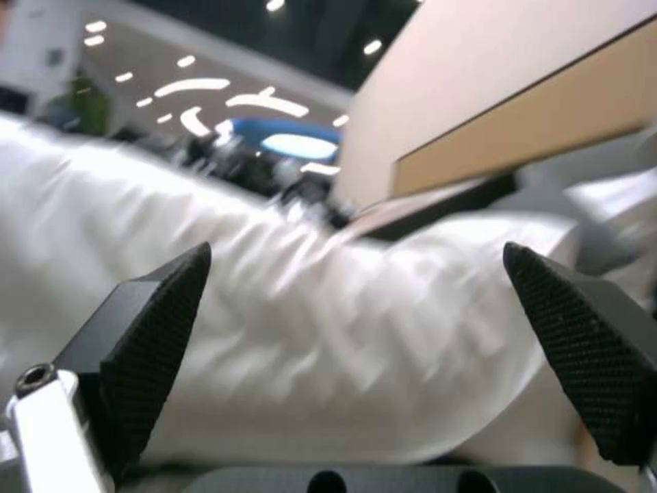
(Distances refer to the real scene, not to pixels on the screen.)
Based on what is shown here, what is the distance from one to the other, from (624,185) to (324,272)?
2.526ft

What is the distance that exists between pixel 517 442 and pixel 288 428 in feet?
1.349

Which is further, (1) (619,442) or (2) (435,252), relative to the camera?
(2) (435,252)

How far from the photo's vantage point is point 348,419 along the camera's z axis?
1.463 feet

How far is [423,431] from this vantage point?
458mm

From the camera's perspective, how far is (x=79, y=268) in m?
0.385

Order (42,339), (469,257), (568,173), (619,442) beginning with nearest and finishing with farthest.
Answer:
(619,442), (42,339), (469,257), (568,173)

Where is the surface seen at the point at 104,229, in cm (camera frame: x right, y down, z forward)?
(-27.3, -1.4, 40.1)

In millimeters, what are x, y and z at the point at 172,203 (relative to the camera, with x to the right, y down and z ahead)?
(-208, -42, 441)

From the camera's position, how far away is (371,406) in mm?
448

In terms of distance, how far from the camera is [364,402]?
1.461 ft

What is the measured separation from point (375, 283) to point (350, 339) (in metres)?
0.072

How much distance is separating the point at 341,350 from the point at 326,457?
0.113m

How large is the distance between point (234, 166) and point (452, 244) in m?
0.729

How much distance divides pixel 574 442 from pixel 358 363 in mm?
469

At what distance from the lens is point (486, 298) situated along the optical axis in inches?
18.66

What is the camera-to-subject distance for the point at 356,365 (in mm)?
446

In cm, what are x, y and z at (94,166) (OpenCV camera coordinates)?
(-29.2, -7.3, 40.9)

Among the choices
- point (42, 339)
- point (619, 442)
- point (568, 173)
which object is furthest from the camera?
point (568, 173)

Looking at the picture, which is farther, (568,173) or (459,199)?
(568,173)

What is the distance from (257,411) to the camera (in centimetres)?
42.4

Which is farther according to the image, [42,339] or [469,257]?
[469,257]

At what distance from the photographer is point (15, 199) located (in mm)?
363
